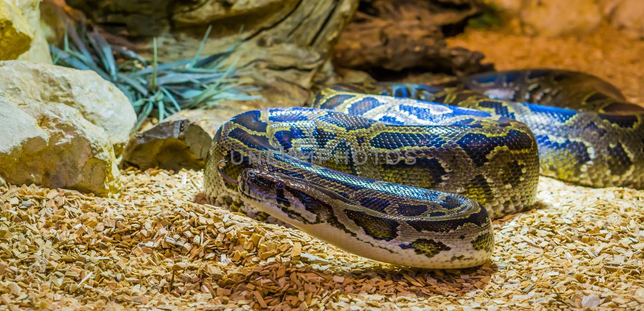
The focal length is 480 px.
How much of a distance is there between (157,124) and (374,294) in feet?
12.3

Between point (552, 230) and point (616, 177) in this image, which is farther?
point (616, 177)

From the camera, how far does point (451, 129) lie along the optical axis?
5285 millimetres

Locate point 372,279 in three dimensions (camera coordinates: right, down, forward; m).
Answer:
(0.42, 1.01, 3.96)

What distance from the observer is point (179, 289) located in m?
3.70

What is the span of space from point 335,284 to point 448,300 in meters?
0.88

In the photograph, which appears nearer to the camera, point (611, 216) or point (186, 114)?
point (611, 216)

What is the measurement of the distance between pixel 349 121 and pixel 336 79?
4.49 metres

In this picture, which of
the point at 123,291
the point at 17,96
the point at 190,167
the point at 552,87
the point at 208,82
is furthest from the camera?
the point at 552,87

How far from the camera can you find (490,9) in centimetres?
1424

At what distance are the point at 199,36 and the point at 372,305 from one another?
6.75 m

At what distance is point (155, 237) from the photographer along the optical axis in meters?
4.31

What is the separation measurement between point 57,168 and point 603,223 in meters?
5.67

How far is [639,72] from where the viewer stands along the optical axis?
38.0 ft

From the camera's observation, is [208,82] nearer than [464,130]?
No

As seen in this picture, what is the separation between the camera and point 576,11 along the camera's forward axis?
46.3 feet

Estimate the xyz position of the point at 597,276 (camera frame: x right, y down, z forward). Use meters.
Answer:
(2.28, 1.00, 4.01)

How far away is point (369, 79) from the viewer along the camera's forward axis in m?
10.2

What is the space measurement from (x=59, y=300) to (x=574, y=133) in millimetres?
6427

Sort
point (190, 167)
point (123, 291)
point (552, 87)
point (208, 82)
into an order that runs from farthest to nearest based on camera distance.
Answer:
point (552, 87), point (208, 82), point (190, 167), point (123, 291)

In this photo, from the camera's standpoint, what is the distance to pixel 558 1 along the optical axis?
14211 mm

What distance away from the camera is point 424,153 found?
5.18 m

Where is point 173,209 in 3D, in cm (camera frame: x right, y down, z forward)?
(-145, 53, 472)
